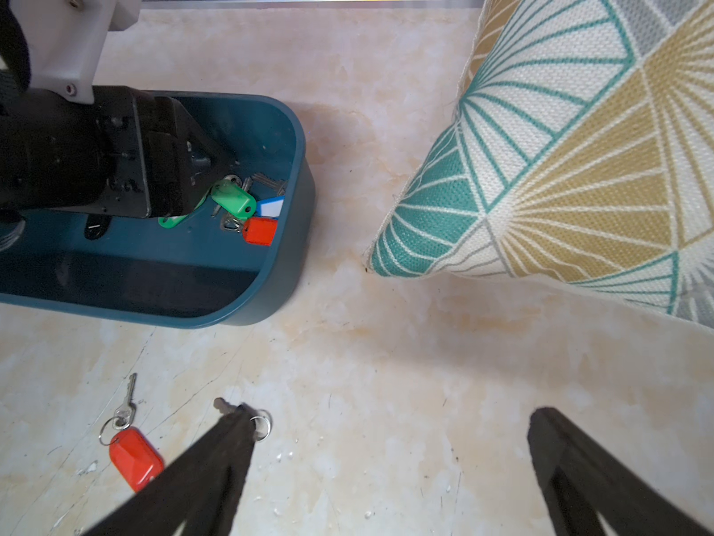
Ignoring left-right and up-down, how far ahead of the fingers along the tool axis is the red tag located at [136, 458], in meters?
around 0.068 meters

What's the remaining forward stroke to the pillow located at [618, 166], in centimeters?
around 6.3 centimeters

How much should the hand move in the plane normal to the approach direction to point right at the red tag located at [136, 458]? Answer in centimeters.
17.9 centimeters to the left, 12.1 centimeters down

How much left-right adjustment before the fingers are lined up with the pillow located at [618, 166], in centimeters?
9.2 centimeters to the right

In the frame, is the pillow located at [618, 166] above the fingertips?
yes

